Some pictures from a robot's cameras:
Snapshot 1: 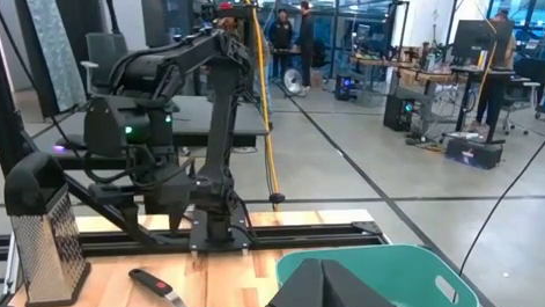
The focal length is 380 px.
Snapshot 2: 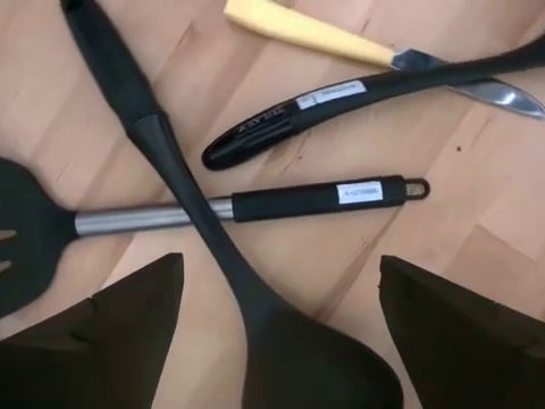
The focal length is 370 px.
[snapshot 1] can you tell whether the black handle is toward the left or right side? Left.
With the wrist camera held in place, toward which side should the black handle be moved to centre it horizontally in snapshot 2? Left.
